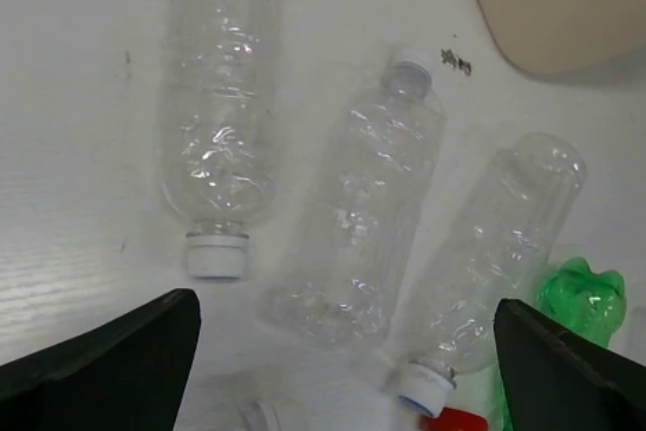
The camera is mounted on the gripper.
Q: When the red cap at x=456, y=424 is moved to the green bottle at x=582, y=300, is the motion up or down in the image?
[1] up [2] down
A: [1]
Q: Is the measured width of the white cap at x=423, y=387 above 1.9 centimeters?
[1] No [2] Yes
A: [2]
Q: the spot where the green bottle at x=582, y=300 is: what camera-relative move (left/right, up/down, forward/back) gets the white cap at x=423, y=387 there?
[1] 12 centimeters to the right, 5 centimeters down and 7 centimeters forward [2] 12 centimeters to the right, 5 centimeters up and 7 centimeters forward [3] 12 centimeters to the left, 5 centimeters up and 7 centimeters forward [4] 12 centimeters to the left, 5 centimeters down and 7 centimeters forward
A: [2]
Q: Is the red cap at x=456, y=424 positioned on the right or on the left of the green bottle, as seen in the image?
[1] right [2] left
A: [2]
